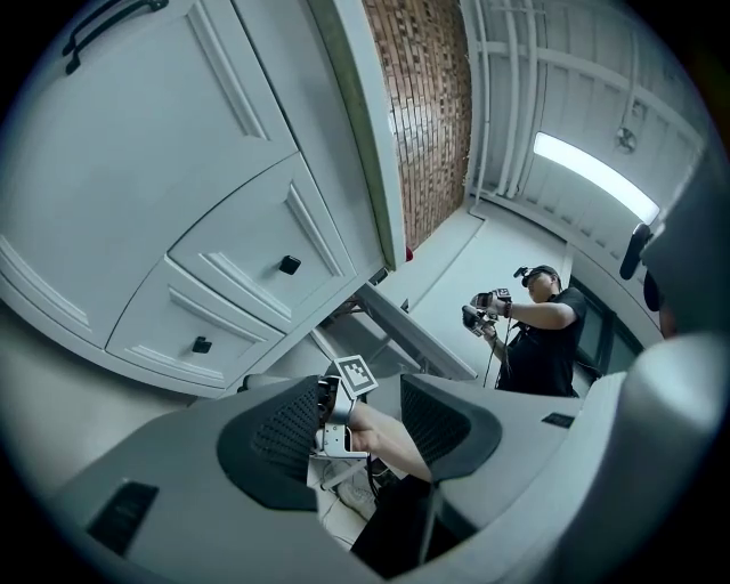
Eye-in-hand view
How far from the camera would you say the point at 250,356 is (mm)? 328 mm
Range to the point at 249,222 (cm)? 19.9 cm
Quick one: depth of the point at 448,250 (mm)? 1377 mm
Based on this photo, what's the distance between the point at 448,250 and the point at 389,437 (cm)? 146.2 cm
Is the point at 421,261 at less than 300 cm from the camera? yes
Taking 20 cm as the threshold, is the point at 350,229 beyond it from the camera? yes
